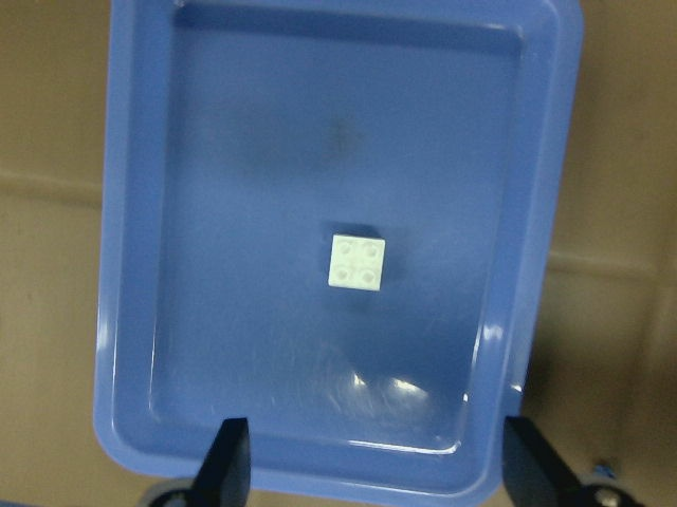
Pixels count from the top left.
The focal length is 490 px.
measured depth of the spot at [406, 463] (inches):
13
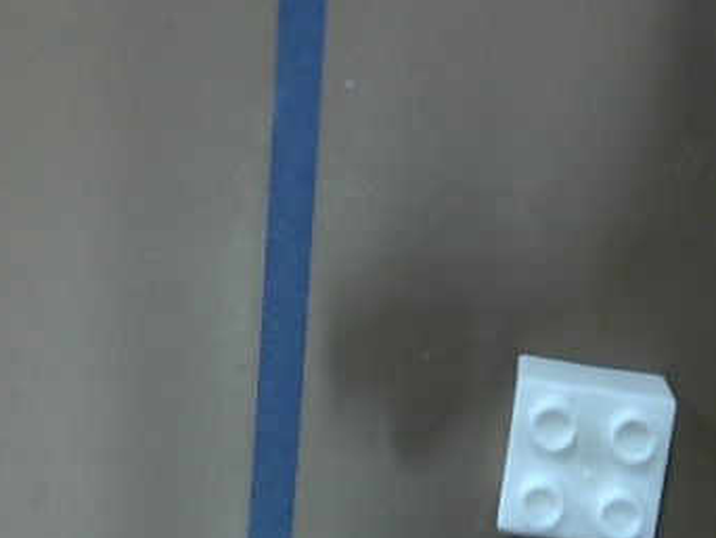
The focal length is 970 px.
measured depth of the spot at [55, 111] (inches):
8
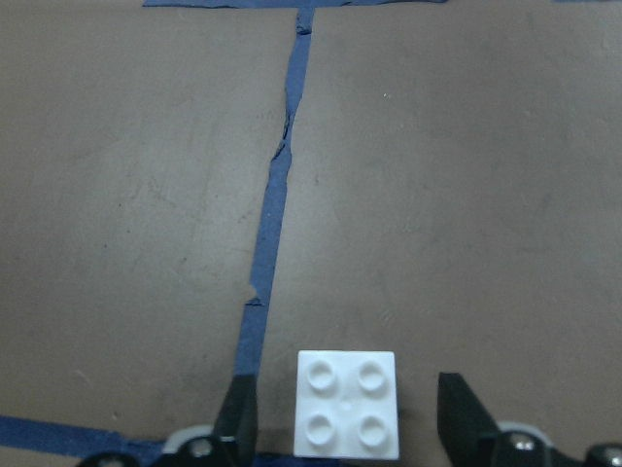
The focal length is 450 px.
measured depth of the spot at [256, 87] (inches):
9
